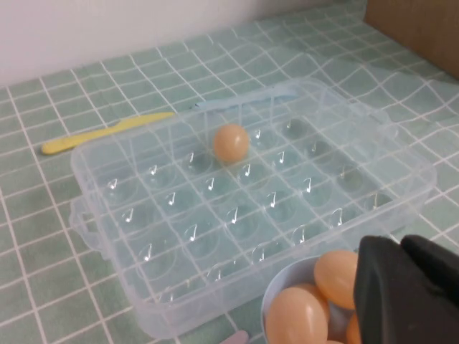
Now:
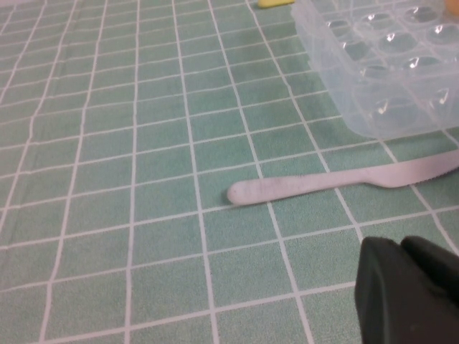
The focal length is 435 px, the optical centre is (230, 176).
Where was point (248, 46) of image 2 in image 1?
[37, 215]
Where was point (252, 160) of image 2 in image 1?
out of view
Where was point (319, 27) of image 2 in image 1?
[100, 232]
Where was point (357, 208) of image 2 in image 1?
out of view
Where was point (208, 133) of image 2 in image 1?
out of view
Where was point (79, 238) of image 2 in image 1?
out of view
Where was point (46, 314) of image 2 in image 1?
out of view
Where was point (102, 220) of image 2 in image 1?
out of view
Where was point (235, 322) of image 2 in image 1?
out of view
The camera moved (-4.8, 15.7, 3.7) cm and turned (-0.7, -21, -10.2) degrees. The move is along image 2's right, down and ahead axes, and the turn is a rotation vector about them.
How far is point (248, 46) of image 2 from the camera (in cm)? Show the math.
In image 1: (37, 215)
Lens distortion: small
With the camera's turn undone = (37, 215) rotated by (0.7, 21, 10.2) degrees = (204, 188)
Disparity in y = 188 − 46 = 142 px
Pixels from centre = 188 − 176 = 12 px
Depth = (focal length × move down − pixels from centre × move ahead) / disparity = (435 × 15.7 − 12 × 3.7) / 142 = (6829.5 − 44.4) / 142 = 6785.1 / 142 = 47.8 cm
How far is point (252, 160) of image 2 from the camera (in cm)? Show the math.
In image 1: out of view, so can't triangulate
Estimated depth ≈ 33.7 cm
